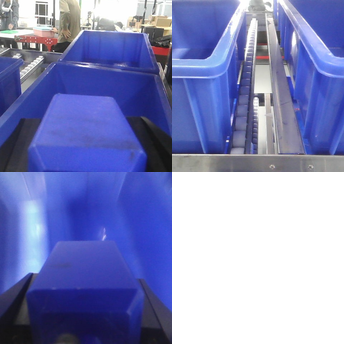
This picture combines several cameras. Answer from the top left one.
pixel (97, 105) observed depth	0.107 metres
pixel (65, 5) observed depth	2.160 metres
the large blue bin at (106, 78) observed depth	0.637 metres
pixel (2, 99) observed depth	0.599 metres
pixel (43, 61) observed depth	1.193 metres
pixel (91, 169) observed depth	0.065 metres
